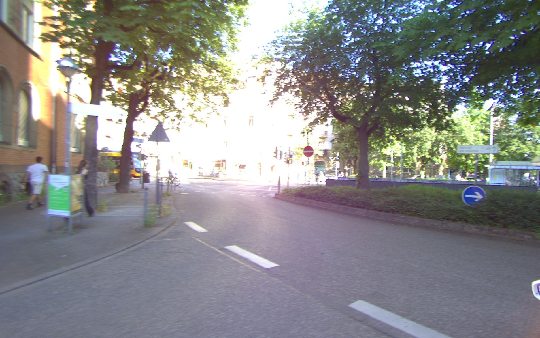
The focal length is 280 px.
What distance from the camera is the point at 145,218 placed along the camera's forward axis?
23.4 feet

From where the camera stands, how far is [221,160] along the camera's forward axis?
57254 mm

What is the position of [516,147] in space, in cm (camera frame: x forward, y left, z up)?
(3853, -3354, 281)

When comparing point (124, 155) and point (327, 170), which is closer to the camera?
point (124, 155)

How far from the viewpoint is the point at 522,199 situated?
7355 mm

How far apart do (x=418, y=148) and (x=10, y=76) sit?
4339 centimetres

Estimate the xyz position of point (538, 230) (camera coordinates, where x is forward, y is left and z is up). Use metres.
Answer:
(6.74, -6.40, -1.40)

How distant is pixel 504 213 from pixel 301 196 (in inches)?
326

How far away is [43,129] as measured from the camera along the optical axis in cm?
1337

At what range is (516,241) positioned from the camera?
22.0 feet

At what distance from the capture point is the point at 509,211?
7.30 meters

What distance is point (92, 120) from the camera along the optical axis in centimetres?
926

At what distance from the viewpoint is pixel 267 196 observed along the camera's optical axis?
16.7m

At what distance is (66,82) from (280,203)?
30.3 ft

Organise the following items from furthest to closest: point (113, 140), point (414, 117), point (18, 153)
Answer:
point (113, 140) → point (414, 117) → point (18, 153)

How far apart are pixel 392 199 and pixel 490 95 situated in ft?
26.1

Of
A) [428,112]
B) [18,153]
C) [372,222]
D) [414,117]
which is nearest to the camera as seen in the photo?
[372,222]

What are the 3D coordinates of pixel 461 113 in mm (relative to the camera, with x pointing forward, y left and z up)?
(42041, -28468, 7863)

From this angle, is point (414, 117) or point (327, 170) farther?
point (327, 170)

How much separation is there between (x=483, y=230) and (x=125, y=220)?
9.51 metres

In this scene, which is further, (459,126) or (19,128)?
(459,126)

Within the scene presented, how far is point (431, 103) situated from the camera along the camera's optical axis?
12414mm

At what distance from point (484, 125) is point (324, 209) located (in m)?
41.5
